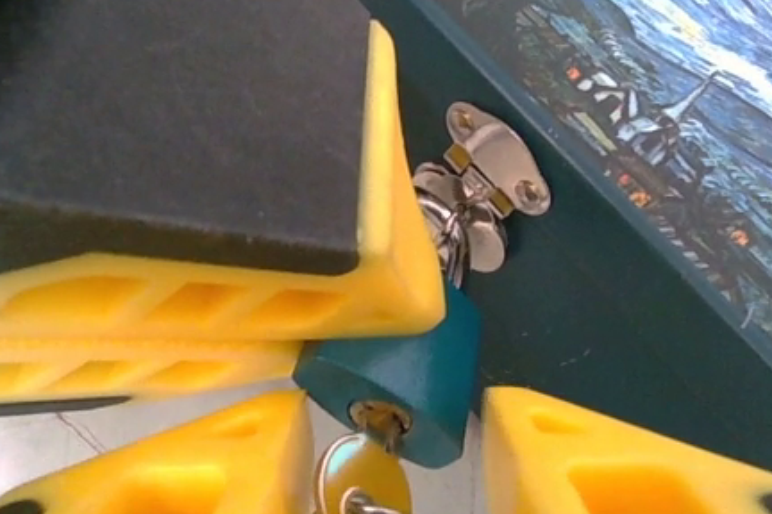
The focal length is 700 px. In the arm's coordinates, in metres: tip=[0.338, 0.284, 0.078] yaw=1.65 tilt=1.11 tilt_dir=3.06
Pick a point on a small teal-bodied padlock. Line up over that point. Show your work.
Small teal-bodied padlock: pixel (399, 377)
Going straight down, the gripper lands at: (397, 425)
Error right in the image: about -0.003 m
Error up in the image: about 0.003 m
Image right, in the arm's axes = (cos(yaw), sin(yaw)) = (cos(1.65), sin(1.65)) = (-0.079, 0.997)
Image up, in the arm's axes = (-sin(yaw), cos(yaw)) = (-0.997, -0.079)
Move = error right * image right + error up * image up = -0.003 * (-0.079, 0.997) + 0.003 * (-0.997, -0.079) = (-0.003, -0.003) m
New position = tip + move = (0.338, 0.284) + (-0.003, -0.003) = (0.335, 0.281) m
Length of the move = sqrt((-0.003)^2 + (-0.003)^2) = 0.004 m
Lined up before moving (within 0.02 m)? 0.004 < 0.02, so yes
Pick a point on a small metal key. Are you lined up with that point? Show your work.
Small metal key: pixel (352, 489)
Going straight down, the gripper lands at: (397, 425)
Error right in the image: about -0.006 m
Error up in the image: about -0.008 m
Image right, in the arm's axes = (cos(yaw), sin(yaw)) = (cos(1.65), sin(1.65)) = (-0.079, 0.997)
Image up, in the arm's axes = (-sin(yaw), cos(yaw)) = (-0.997, -0.079)
Move = error right * image right + error up * image up = -0.006 * (-0.079, 0.997) + (-0.008) * (-0.997, -0.079) = (0.008, -0.005) m
New position = tip + move = (0.338, 0.284) + (0.008, -0.005) = (0.346, 0.279) m
Length of the move = sqrt(0.008^2 + (-0.005)^2) = 0.009 m
Lined up (within 0.02 m)? 0.009 < 0.02, so yes
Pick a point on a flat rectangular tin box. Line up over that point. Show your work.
Flat rectangular tin box: pixel (681, 34)
Going straight down, the gripper lands at: (397, 425)
Error right in the image: about 0.054 m
Error up in the image: about 0.074 m
Image right, in the arm's axes = (cos(yaw), sin(yaw)) = (cos(1.65), sin(1.65)) = (-0.079, 0.997)
Image up, in the arm's axes = (-sin(yaw), cos(yaw)) = (-0.997, -0.079)
Move = error right * image right + error up * image up = 0.054 * (-0.079, 0.997) + 0.074 * (-0.997, -0.079) = (-0.078, 0.048) m
New position = tip + move = (0.338, 0.284) + (-0.078, 0.048) = (0.260, 0.332) m
Length of the move = sqrt((-0.078)^2 + 0.048^2) = 0.092 m
Lined up before moving (within 0.02 m)? 0.092 >= 0.02, so no
